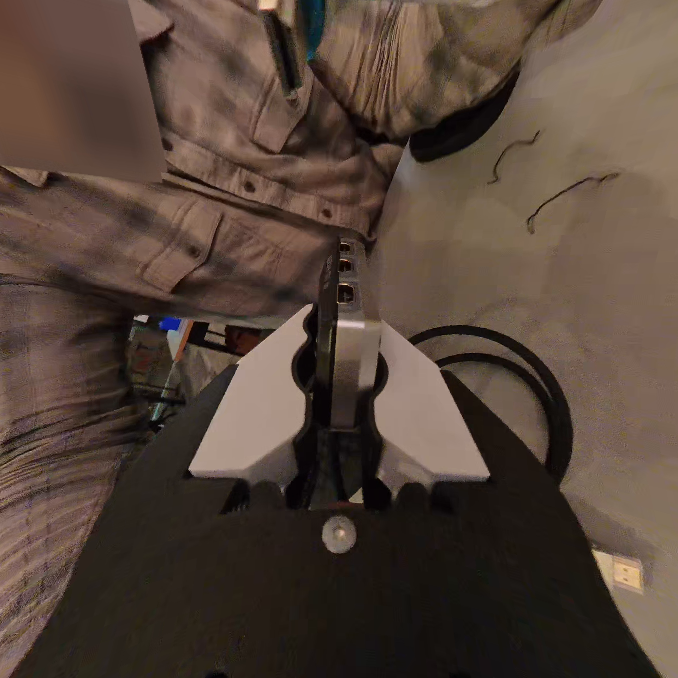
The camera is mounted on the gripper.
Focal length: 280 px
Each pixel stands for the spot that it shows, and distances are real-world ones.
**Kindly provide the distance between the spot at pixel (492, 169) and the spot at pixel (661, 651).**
approximately 35.9 centimeters

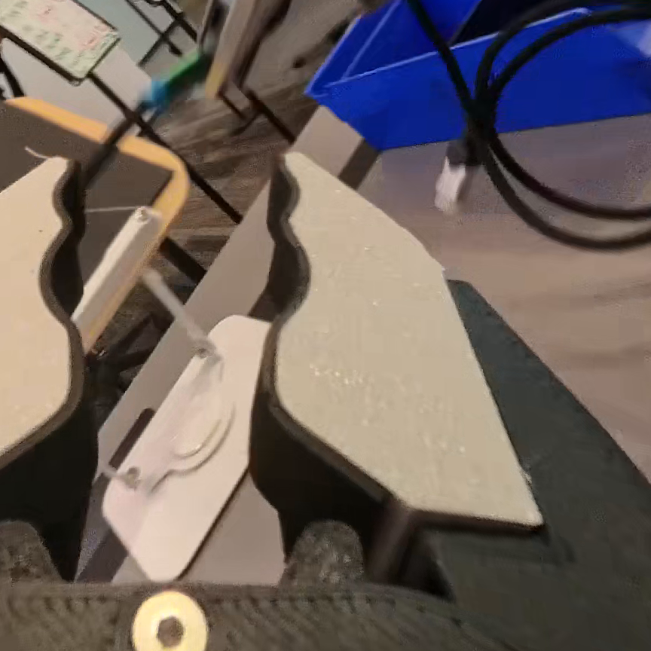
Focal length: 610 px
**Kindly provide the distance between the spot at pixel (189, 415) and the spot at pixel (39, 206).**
approximately 48.7 centimeters

